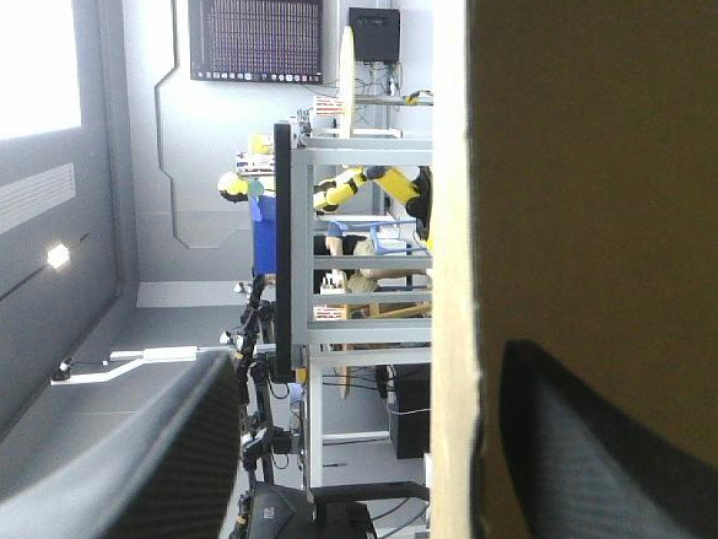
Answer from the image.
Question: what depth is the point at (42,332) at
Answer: That's 366.0 cm.

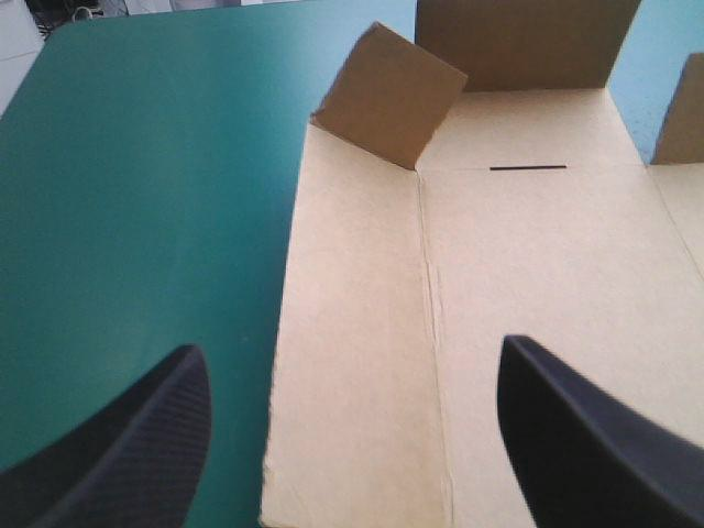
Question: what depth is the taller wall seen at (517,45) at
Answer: That's 46.8 cm.

